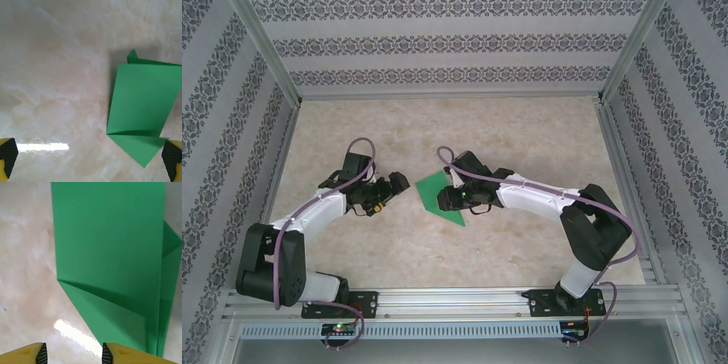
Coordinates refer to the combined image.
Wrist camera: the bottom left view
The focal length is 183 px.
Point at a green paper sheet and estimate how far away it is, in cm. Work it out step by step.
Pixel: (111, 248)
Edges: (56, 262), (180, 262)
Apparent span = 180 - 56 = 124 px
Actual span ~ 10.3 cm
Depth = focal length * actual span / apparent span = 183 * 10.3 / 124 = 15.2 cm
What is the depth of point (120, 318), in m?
0.147
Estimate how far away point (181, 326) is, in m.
0.131
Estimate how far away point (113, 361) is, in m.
0.074
